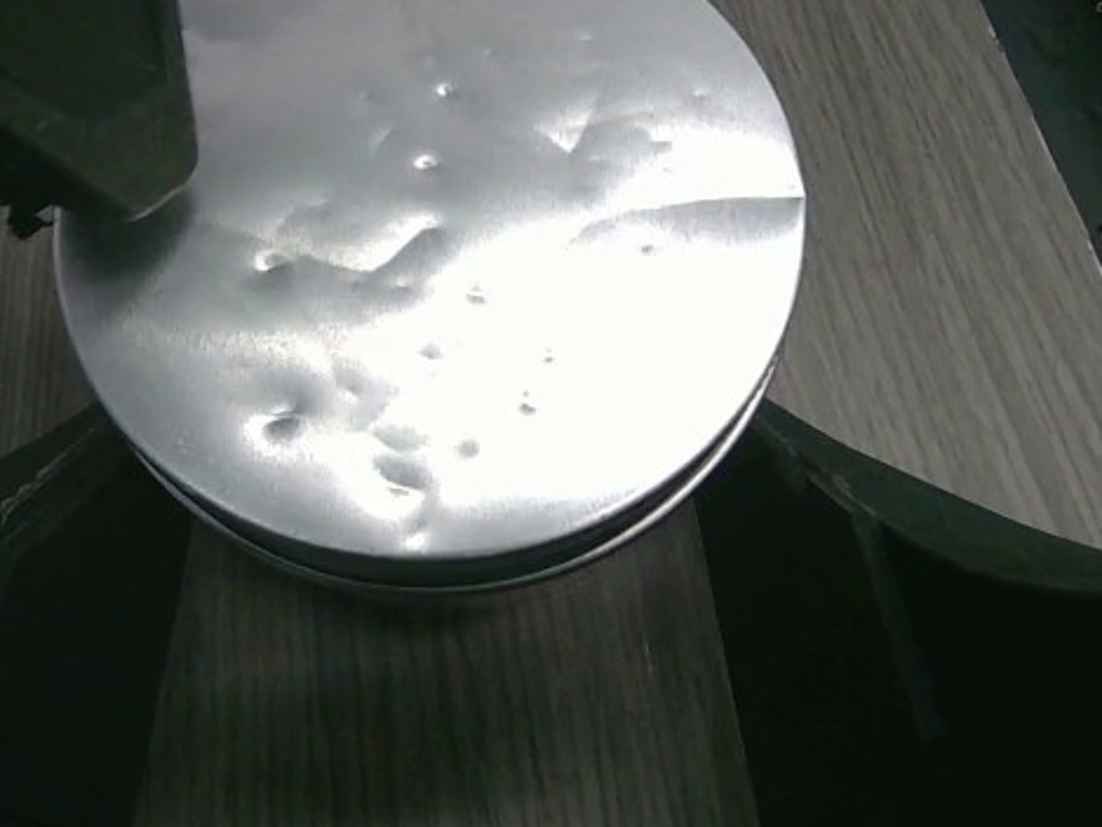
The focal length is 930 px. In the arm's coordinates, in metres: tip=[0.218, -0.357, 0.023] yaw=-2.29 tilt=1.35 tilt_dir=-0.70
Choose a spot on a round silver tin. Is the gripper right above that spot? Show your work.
Round silver tin: pixel (452, 315)
Where the gripper would land: (446, 392)
Gap right in the image ≈ 0.006 m
Gap up in the image ≈ -0.013 m, ignoring height (the point only appears above the landing spot because of the viewpoint)
Image right, in the arm's axes = (cos(yaw), sin(yaw)) = (cos(-2.29), sin(-2.29)) = (-0.659, -0.752)
Image up, in the arm's axes = (-sin(yaw), cos(yaw)) = (0.752, -0.659)
Move = gap right * image right + gap up * image up = 0.006 * (-0.659, -0.752) + (-0.013) * (0.752, -0.659) = (-0.014, 0.004) m
Target = tip + move = (0.218, -0.357) + (-0.014, 0.004) = (0.204, -0.353) m
Distance to move = sqrt((-0.014)^2 + 0.004^2) = 0.015 m
Lined up (within 0.02 m)? 0.015 < 0.02, so yes
